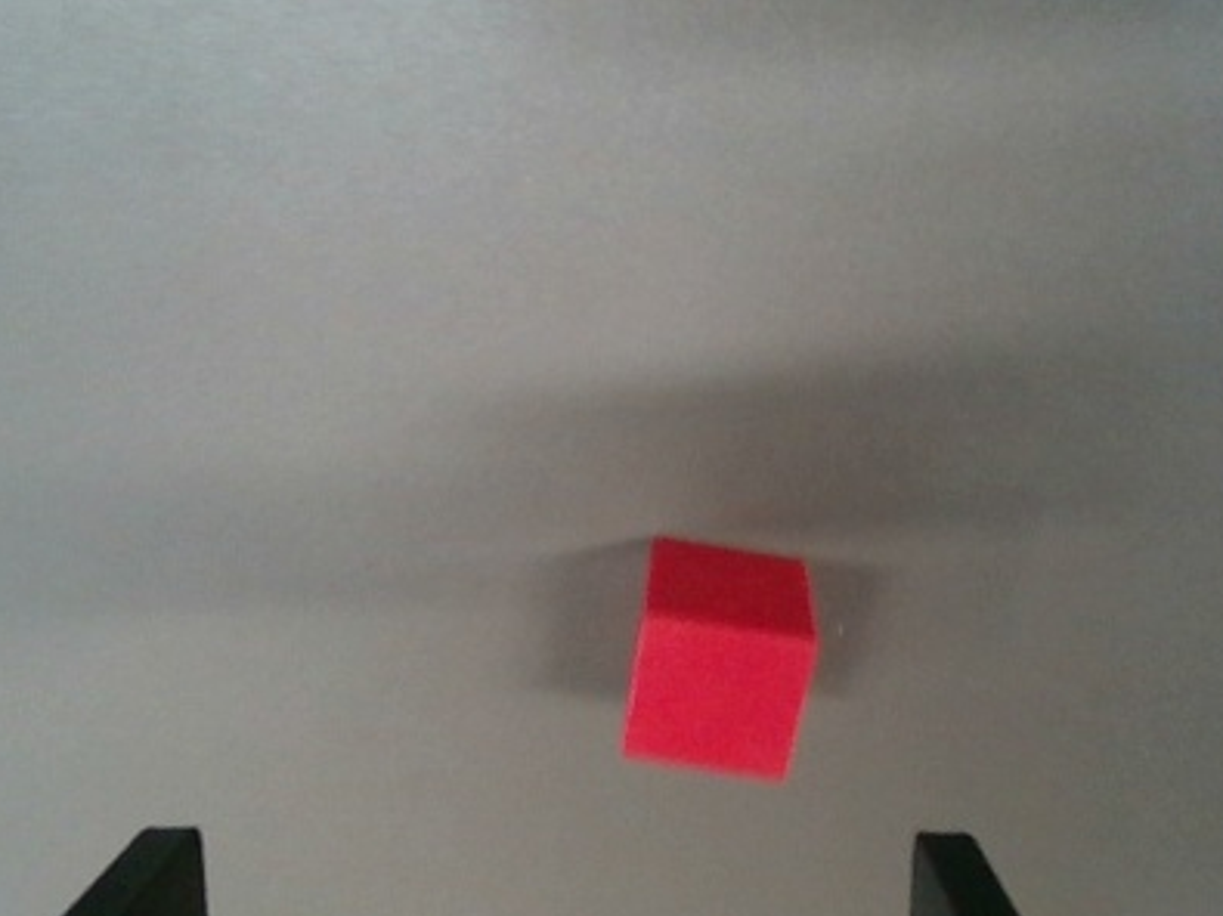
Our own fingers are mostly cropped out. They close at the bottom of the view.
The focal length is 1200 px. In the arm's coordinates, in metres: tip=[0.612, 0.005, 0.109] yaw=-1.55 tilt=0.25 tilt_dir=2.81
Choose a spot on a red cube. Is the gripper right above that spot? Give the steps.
Red cube: at (726, 660)
Going straight down, the gripper lands at: (632, 578)
Error right in the picture ~ 0.022 m
Error up in the picture ~ 0.001 m
Picture right, in the arm's axes = (cos(yaw), sin(yaw)) = (cos(-1.55), sin(-1.55)) = (0.021, -1.000)
Picture up, in the arm's axes = (-sin(yaw), cos(yaw)) = (1.000, 0.021)
Move = error right * picture right + error up * picture up = 0.022 * (0.021, -1.000) + 0.001 * (1.000, 0.021) = (0.001, -0.022) m
Goal = tip + move = (0.612, 0.005) + (0.001, -0.022) = (0.613, -0.017) m
Distance to move = sqrt(0.001**2 + (-0.022)**2) = 0.022 m
Lined up (within 0.02 m)? 0.022 >= 0.02, so no
